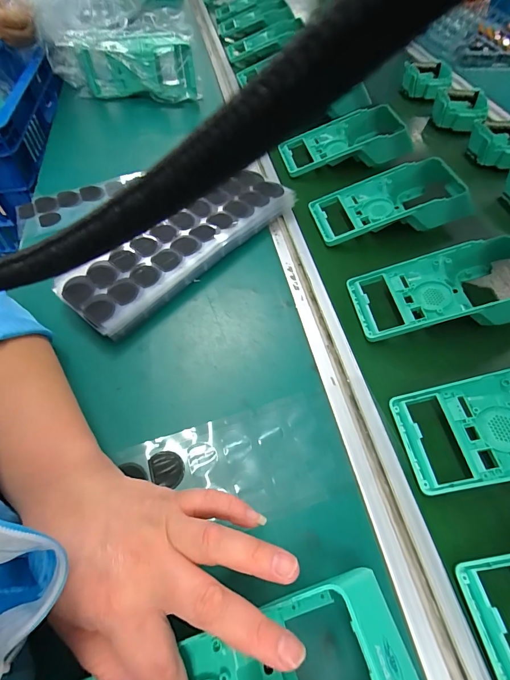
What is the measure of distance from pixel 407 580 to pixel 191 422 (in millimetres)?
189

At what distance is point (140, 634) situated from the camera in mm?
169

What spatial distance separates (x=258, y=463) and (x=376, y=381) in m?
0.14

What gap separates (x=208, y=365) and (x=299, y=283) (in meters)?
0.14

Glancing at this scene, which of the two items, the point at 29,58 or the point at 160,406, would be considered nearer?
the point at 160,406

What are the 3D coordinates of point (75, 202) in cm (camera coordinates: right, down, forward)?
(-24.8, -19.0, 48.4)

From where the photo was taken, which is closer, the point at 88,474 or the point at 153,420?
the point at 88,474

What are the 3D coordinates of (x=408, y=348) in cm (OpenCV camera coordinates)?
(14.9, 0.8, 33.9)

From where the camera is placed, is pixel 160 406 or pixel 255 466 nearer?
pixel 255 466

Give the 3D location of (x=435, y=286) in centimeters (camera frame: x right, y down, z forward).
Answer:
(18.7, -5.5, 36.3)

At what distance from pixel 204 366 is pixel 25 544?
0.631 ft

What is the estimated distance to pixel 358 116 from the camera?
52.9 centimetres

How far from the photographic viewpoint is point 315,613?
0.738ft

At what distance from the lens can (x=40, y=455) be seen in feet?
0.72

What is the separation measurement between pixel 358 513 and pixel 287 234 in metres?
0.32

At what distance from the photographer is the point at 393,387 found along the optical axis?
12.89 inches

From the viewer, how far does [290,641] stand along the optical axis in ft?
0.54

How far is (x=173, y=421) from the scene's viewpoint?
11.58 inches

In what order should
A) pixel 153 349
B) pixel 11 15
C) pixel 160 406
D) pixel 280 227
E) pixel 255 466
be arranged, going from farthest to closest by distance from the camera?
1. pixel 11 15
2. pixel 280 227
3. pixel 153 349
4. pixel 160 406
5. pixel 255 466

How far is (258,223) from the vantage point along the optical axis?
42.2 cm

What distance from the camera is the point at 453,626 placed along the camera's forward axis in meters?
0.22

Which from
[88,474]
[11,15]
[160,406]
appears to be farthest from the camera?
[11,15]

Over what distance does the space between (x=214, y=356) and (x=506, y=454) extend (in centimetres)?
25.2
